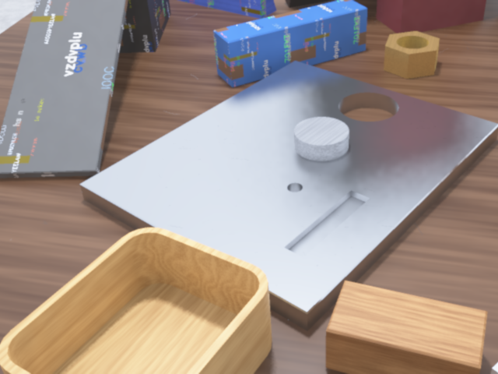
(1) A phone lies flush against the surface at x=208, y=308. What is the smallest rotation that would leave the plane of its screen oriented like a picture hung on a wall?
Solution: ~90°
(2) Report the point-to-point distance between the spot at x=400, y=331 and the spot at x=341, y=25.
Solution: ~25.7 centimetres
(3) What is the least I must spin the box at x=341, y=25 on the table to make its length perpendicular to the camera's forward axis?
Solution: ~26°
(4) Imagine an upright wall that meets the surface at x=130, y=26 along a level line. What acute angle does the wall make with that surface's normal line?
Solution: ~90°
